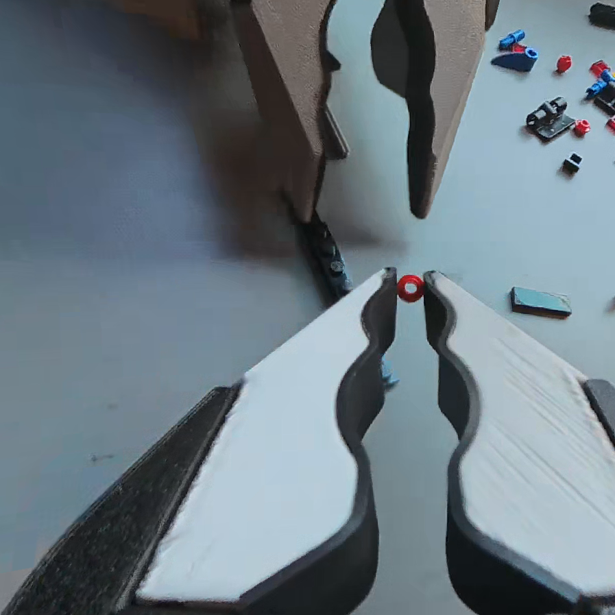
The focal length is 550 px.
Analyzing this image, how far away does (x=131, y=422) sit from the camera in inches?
6.62

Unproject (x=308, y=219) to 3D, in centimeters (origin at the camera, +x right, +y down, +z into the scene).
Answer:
(0.3, -3.0, 19.2)

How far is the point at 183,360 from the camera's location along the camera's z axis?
0.179 meters

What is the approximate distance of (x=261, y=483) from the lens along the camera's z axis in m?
0.079

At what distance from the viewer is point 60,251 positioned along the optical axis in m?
0.194

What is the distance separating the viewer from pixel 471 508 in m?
0.070

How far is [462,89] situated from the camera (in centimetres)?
18.1

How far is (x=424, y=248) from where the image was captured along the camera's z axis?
0.209 meters

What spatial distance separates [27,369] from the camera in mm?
174

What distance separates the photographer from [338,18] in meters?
0.271
